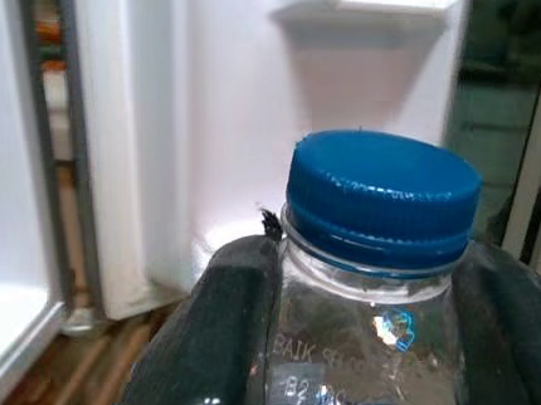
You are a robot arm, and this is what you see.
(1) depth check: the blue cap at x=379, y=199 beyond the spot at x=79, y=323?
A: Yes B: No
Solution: B
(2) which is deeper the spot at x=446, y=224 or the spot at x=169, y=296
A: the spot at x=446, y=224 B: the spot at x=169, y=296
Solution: B
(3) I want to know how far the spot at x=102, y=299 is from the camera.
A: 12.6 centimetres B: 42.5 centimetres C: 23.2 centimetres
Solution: B
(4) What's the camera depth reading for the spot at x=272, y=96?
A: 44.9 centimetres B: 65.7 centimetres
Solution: A
